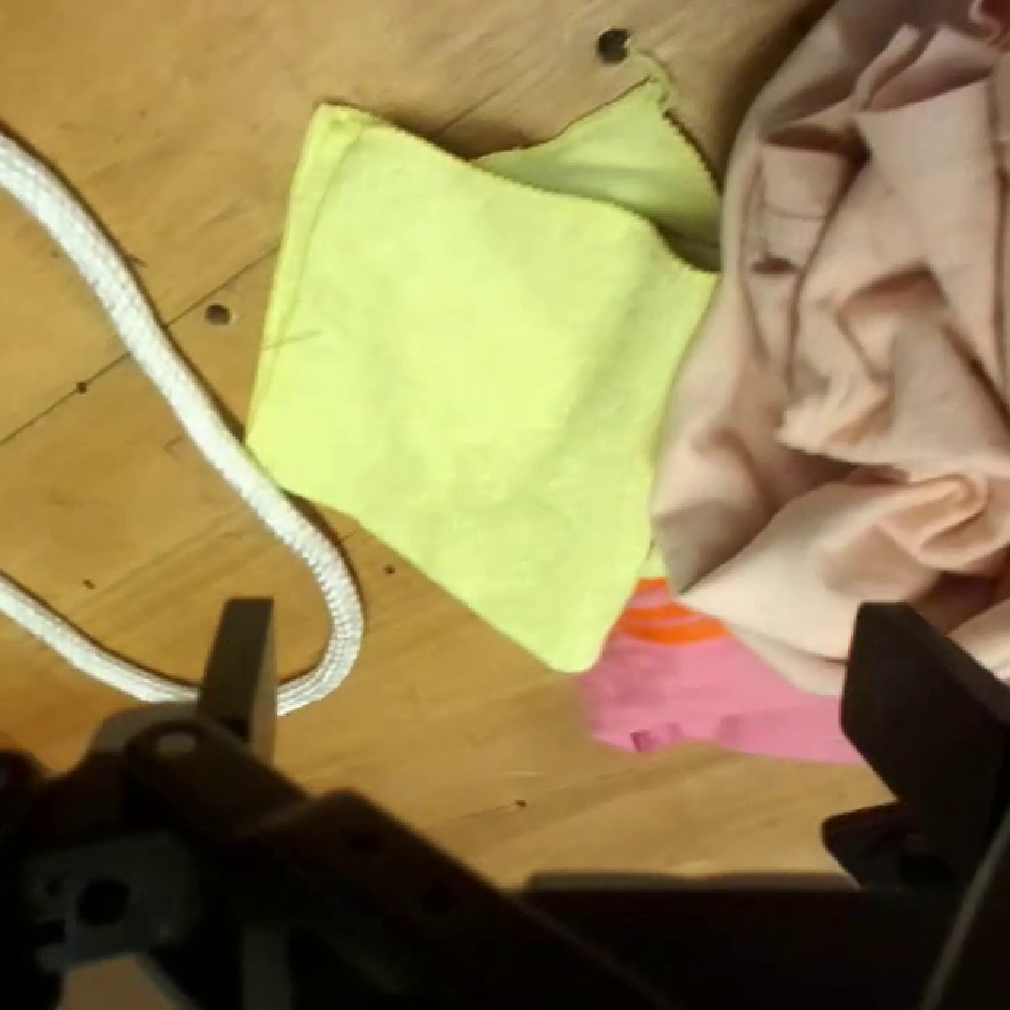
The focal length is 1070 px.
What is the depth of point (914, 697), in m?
0.142
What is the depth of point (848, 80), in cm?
27.1
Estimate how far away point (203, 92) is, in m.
0.331
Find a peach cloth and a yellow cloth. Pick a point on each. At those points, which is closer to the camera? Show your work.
Peach cloth: pixel (983, 169), depth ~ 24.2 cm
Yellow cloth: pixel (484, 308), depth ~ 33.2 cm
Comparison: 24.2 < 33.2
Answer: peach cloth
